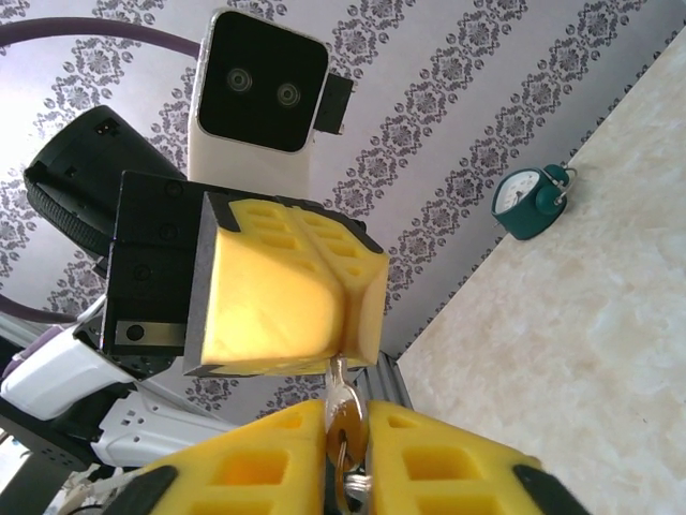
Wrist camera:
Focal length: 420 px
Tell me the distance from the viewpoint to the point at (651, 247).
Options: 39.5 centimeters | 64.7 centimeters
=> 39.5 centimeters
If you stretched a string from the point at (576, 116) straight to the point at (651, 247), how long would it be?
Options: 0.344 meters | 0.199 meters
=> 0.344 meters
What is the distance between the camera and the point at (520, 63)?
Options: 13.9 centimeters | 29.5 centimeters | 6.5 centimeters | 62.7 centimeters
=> 62.7 centimeters
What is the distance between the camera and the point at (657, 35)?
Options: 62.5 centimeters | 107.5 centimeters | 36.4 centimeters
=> 62.5 centimeters
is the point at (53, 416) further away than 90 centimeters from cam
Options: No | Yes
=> No
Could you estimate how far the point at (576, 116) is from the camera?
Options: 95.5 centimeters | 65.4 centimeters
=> 65.4 centimeters
